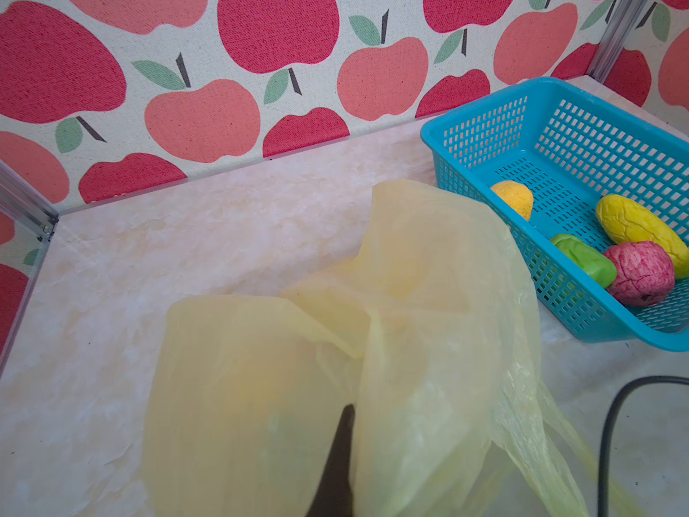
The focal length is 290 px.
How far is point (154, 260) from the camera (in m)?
0.443
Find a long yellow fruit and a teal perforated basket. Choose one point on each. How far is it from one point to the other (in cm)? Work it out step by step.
Long yellow fruit: pixel (629, 223), depth ~ 37.2 cm
Teal perforated basket: pixel (543, 135), depth ~ 49.5 cm
Offset across the image ~ 15.6 cm
Depth offset = 49.5 - 37.2 = 12.3 cm
Total distance = sqrt(offset across the image**2 + depth offset**2) = sqrt(15.6**2 + 12.3**2) = 19.9 cm
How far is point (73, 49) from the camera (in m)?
0.399
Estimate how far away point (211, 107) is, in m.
0.504
